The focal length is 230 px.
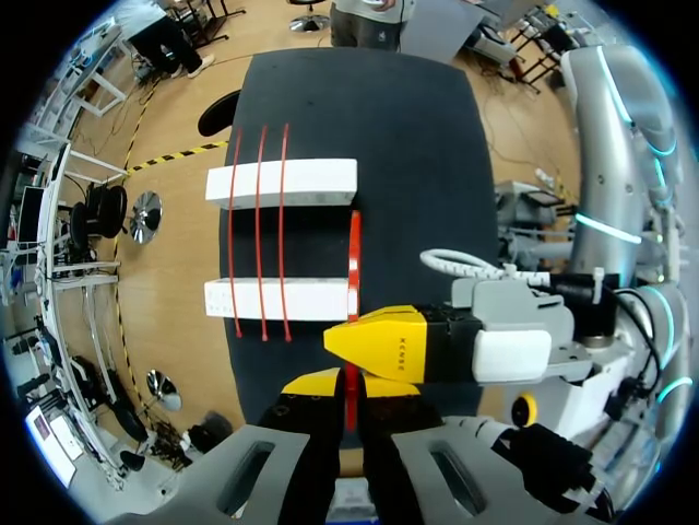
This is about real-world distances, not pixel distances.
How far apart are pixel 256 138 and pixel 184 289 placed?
1.188m

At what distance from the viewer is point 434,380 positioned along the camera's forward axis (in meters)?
0.082

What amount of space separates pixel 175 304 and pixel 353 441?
1357mm

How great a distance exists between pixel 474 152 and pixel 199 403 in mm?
2081

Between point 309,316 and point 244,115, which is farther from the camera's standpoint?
point 244,115

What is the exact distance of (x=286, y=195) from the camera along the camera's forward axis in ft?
1.255

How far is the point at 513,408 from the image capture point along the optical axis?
10.6 cm

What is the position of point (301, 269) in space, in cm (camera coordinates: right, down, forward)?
(-11.2, -0.2, 48.2)

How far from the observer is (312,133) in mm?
465

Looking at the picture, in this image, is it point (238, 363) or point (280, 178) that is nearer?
point (280, 178)

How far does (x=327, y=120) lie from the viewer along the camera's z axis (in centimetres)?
46.6

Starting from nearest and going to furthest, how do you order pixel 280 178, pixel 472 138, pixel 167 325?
pixel 280 178, pixel 472 138, pixel 167 325

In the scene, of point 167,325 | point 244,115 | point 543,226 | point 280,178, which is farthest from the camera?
point 167,325

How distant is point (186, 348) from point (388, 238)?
1.505 metres

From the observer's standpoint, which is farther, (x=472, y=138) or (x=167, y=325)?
(x=167, y=325)

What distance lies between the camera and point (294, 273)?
48.1 cm

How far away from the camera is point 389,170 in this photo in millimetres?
491

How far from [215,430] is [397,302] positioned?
5.188 feet

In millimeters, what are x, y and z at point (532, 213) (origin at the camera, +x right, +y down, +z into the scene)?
(1035, -330, 1029)

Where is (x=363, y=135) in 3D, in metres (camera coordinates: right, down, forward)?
(0.020, -0.318, 0.479)

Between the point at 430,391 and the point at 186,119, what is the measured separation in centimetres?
209.8

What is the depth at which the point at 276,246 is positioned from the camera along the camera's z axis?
473mm

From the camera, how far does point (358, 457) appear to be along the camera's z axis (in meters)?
1.277
